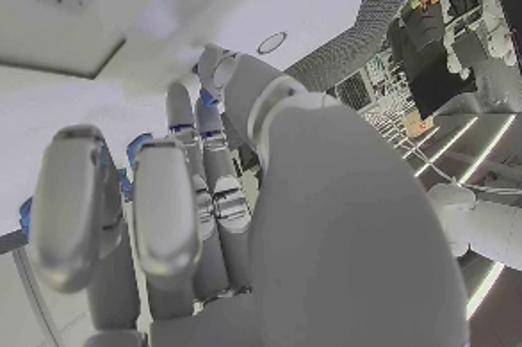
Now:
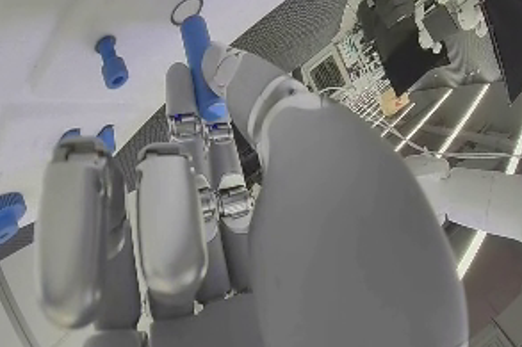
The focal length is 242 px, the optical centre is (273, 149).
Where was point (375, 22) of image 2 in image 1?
[404, 42]
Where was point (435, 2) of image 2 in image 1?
[465, 27]
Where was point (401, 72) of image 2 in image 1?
[428, 94]
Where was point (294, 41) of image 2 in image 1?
[338, 65]
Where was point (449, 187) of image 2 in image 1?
[473, 218]
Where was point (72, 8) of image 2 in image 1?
[182, 32]
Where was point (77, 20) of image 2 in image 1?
[182, 42]
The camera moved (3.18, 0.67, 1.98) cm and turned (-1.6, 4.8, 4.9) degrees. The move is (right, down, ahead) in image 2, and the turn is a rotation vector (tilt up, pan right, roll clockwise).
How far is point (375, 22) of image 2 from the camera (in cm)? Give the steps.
Match in image 1: (404, 42)
Lens distortion: too large to triangulate
Depth ≈ 169.2 cm
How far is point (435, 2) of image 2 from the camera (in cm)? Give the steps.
Match in image 1: (465, 27)
Lens distortion: too large to triangulate
Depth ≈ 167.7 cm
